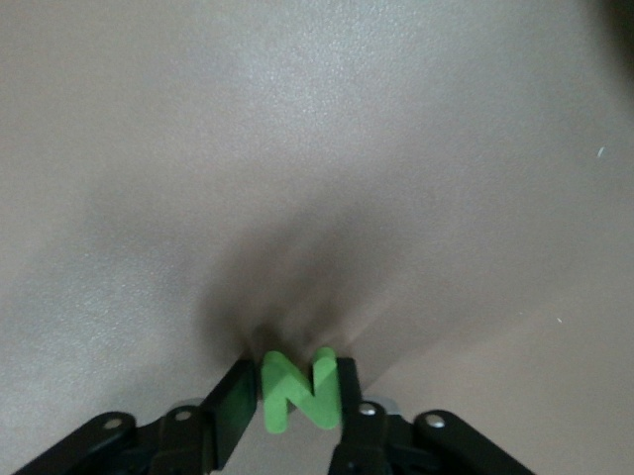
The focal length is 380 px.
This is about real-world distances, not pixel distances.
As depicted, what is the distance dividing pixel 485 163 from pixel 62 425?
19.6cm

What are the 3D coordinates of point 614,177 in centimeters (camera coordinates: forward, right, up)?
(14.9, 11.6, 2.4)

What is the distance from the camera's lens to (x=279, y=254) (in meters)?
0.145

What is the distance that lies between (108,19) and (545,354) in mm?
210

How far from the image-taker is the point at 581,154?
0.479 ft

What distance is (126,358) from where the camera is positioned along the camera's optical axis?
0.149m

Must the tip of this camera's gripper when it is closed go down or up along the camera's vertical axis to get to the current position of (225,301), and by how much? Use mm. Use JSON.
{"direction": "up", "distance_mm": 36}

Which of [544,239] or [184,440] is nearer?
[184,440]

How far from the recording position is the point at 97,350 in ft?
0.485

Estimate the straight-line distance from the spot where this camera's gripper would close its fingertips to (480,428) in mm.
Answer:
86

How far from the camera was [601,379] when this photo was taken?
0.547 ft

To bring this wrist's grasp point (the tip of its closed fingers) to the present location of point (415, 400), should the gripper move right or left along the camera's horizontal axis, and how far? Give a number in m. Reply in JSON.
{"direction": "right", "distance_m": 0.052}

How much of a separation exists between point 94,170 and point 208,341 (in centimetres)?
7.6

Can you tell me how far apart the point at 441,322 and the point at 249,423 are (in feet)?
0.286

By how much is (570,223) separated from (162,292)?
0.530ft

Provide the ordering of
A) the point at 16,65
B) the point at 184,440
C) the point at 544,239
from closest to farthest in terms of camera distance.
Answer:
the point at 184,440, the point at 16,65, the point at 544,239

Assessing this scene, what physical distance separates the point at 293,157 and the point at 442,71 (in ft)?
0.202

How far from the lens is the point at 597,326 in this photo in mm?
161

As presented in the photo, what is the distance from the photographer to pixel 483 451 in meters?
0.095

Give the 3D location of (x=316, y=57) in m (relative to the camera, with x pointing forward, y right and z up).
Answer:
(0.133, -0.001, 0.063)

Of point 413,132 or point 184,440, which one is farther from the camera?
point 413,132

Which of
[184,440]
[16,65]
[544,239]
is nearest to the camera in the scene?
[184,440]

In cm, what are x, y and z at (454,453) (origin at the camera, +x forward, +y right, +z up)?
(9.4, 3.3, -5.3)

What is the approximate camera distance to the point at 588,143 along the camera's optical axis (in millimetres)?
145

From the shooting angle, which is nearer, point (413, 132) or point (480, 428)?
point (413, 132)

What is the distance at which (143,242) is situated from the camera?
141 mm

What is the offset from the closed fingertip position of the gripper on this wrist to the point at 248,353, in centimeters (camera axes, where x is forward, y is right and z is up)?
(-1.1, -1.8, 1.4)
